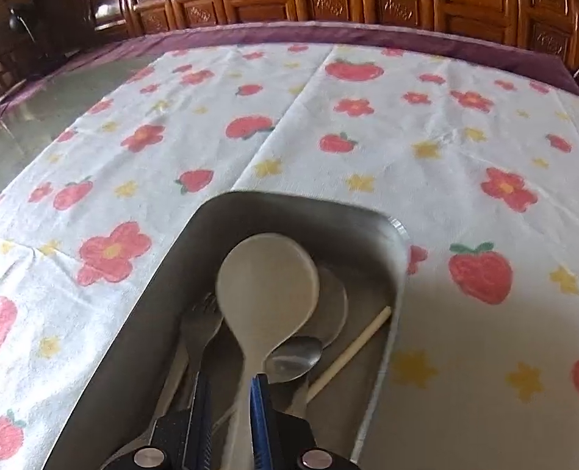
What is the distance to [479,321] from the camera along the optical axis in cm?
20.8

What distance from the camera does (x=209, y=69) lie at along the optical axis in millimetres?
539

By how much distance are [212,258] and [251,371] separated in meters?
0.081

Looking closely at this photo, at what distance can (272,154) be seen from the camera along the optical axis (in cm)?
34.4

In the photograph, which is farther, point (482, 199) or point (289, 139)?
point (289, 139)

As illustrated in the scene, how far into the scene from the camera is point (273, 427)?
0.087 metres

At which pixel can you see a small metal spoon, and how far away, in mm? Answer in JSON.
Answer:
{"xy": [296, 355], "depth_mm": 193}

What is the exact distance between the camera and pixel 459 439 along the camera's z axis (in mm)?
161

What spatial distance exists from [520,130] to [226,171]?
326mm

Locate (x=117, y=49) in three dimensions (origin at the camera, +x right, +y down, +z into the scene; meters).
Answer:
(-0.626, -0.754, 1.233)

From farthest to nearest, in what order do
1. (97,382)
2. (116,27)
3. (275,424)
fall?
(116,27)
(97,382)
(275,424)

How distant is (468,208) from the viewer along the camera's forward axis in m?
0.276

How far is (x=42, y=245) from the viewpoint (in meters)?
0.299

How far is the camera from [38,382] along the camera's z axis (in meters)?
0.199

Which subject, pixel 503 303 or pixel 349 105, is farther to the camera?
pixel 349 105

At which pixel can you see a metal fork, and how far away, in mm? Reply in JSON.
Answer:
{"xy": [199, 319], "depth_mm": 211}

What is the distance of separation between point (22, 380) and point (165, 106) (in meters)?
0.378

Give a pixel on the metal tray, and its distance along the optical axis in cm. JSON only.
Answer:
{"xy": [391, 273], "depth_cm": 21.0}

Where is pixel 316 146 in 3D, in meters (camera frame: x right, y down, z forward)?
(0.027, -0.083, 0.347)

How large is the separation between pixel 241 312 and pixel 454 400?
127 millimetres
